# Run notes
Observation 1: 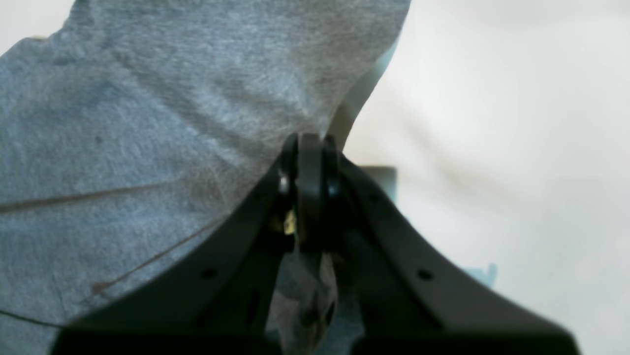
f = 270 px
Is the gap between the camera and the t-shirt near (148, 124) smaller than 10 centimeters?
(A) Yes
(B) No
B
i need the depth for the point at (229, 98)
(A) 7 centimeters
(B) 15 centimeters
B
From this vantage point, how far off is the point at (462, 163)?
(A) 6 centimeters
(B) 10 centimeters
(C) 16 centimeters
C
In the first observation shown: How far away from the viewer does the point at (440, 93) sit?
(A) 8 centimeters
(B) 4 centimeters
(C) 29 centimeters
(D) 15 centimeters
D
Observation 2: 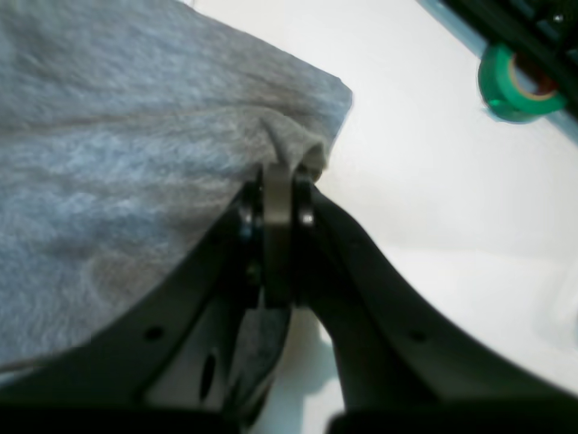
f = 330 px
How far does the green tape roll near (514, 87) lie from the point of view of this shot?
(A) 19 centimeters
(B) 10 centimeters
A
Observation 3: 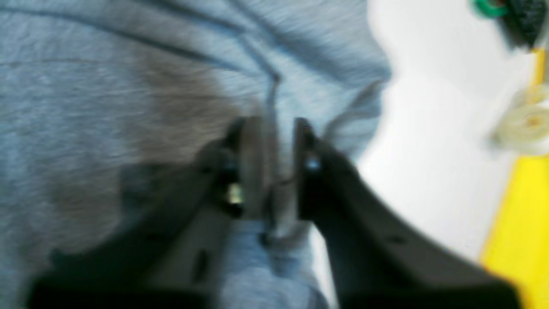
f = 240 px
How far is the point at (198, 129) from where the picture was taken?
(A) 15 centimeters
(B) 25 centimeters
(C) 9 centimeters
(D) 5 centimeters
A
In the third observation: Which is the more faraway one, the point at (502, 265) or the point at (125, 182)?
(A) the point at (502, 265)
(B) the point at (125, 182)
A
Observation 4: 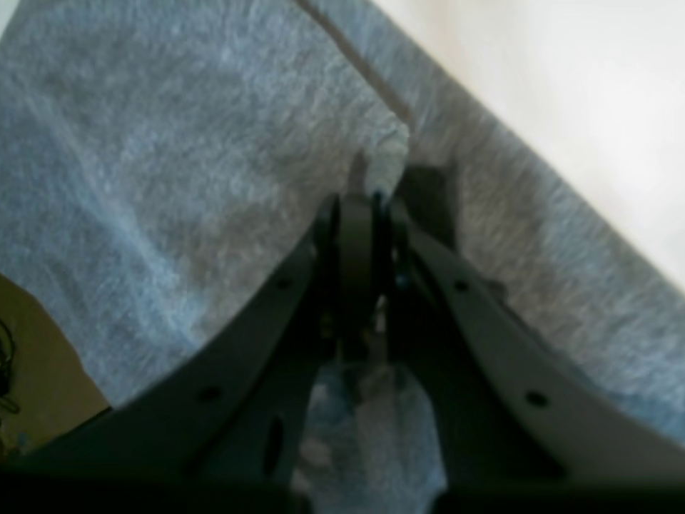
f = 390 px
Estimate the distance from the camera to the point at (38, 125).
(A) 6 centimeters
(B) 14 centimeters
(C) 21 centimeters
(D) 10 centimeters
C
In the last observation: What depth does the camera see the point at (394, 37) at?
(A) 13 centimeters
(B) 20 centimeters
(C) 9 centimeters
A
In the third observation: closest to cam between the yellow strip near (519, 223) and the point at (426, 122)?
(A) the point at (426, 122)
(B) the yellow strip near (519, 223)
A
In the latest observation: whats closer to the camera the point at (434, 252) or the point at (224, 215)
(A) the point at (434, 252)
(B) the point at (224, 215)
A
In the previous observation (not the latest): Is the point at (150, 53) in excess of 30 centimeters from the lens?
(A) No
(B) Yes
A
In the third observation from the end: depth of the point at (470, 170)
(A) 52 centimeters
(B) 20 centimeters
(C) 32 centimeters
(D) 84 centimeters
B
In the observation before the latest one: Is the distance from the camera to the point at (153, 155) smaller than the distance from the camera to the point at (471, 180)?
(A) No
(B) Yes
B
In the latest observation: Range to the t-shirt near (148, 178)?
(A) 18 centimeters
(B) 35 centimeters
A
